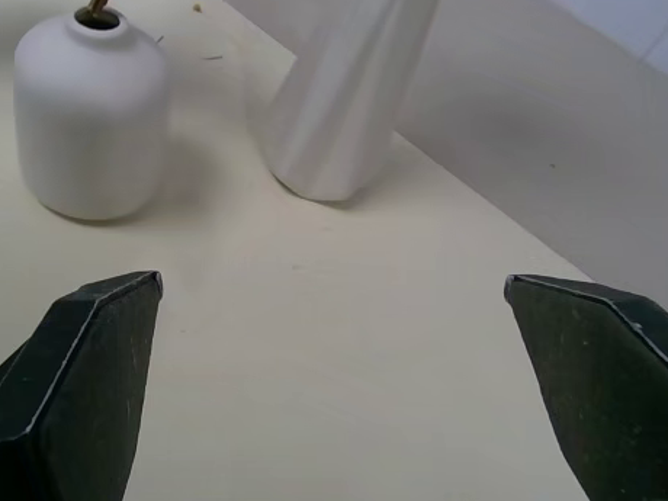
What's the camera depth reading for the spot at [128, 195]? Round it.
11 inches.
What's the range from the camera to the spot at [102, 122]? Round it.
The depth is 9 inches.
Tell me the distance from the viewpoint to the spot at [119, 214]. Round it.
It's about 11 inches away.
